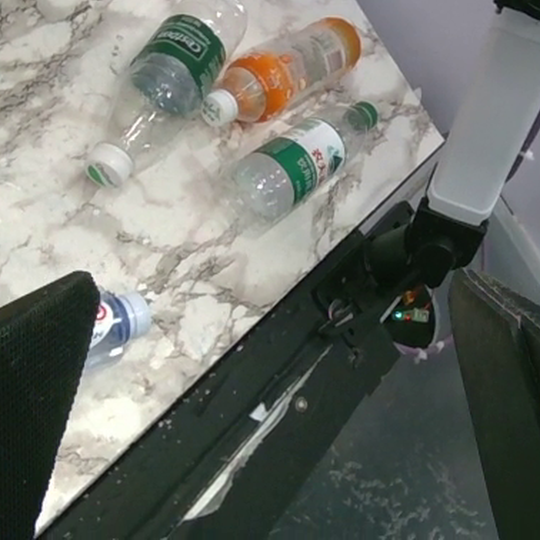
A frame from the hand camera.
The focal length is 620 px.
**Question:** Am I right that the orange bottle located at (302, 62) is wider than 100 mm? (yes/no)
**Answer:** No.

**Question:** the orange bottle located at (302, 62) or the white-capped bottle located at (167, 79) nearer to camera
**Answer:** the white-capped bottle

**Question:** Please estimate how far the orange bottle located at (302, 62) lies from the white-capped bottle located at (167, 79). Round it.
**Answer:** Straight line: 16 cm.

